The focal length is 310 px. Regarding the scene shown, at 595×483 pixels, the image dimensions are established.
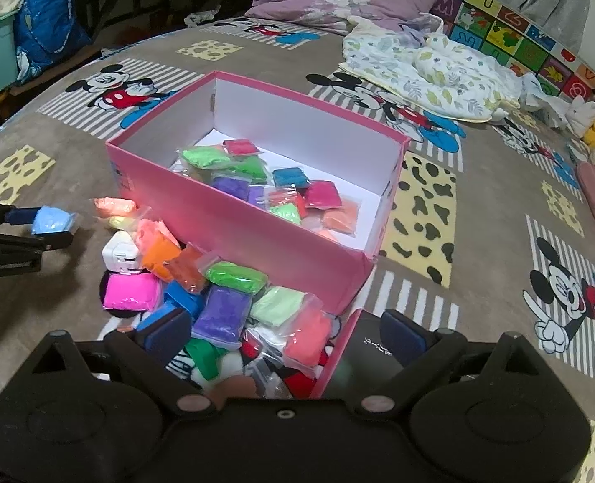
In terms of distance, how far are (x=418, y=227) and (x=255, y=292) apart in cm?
25.4

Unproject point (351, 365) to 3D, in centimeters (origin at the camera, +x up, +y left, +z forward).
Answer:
(-10.7, -4.7, 25.1)

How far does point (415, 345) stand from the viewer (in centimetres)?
9.6

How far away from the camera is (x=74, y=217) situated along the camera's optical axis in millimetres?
270

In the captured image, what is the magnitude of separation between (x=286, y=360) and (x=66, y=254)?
0.272m

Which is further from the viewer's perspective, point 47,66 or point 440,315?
point 47,66

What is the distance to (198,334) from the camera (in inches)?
9.73

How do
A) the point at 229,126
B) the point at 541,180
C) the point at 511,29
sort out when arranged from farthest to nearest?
the point at 511,29 > the point at 541,180 > the point at 229,126

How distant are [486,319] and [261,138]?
15.67 inches

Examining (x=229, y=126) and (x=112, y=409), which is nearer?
(x=112, y=409)

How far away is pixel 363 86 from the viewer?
2.181 feet

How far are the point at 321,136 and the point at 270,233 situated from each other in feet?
0.668

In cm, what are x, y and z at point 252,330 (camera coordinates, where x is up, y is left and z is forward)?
(-8.2, 4.1, 27.7)

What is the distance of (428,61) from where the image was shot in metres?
0.712

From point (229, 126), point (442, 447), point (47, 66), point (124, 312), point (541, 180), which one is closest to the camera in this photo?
point (442, 447)

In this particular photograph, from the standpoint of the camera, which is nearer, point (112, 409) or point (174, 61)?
point (112, 409)

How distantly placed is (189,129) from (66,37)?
1058 millimetres

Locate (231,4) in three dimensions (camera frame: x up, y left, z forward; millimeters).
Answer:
(1223, 329, 1234)

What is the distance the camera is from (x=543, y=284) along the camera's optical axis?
39.3 centimetres

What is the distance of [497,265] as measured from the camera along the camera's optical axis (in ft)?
1.302

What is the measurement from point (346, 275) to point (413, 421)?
199 millimetres

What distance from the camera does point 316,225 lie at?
36.6 centimetres

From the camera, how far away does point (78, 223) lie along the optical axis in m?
0.282
